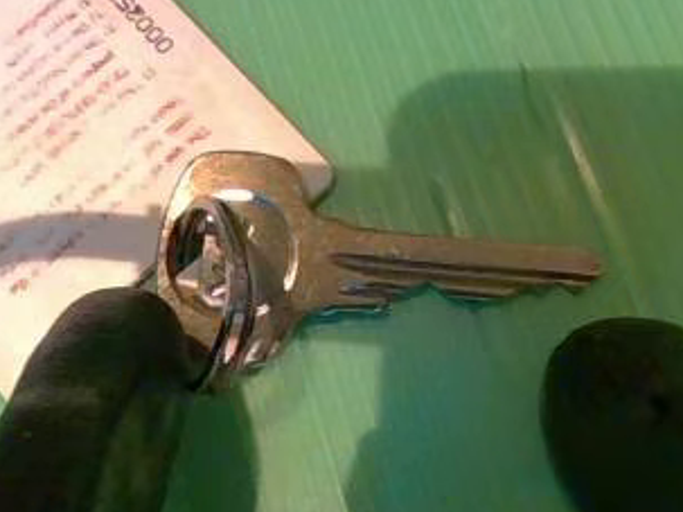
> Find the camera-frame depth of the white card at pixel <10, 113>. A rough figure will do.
Roughly 12 centimetres from the viewpoint.
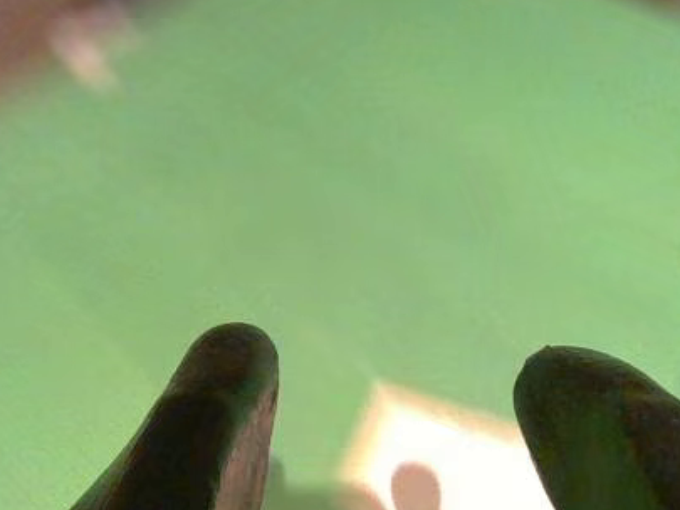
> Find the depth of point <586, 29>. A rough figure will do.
Roughly 39 centimetres from the viewpoint.
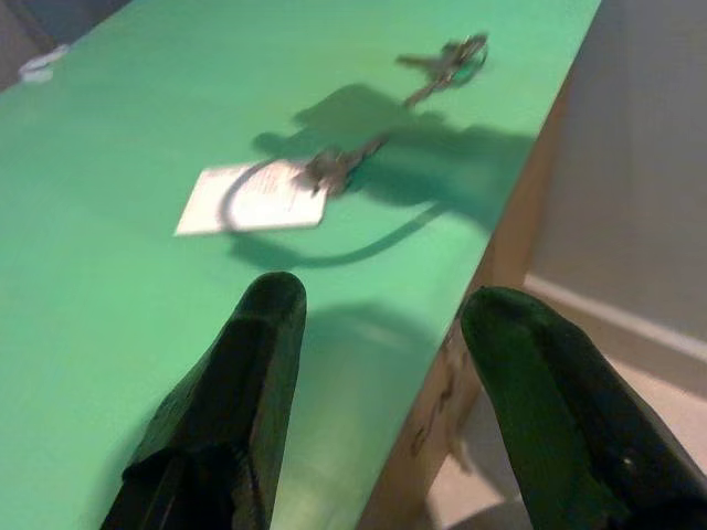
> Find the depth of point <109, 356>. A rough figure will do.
Roughly 19 centimetres from the viewpoint.
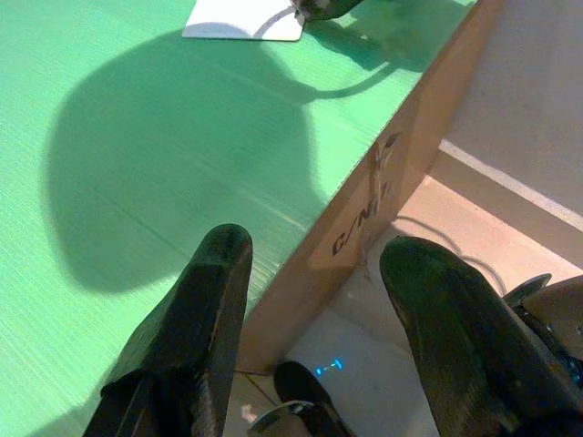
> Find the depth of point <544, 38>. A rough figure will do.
Roughly 42 centimetres from the viewpoint.
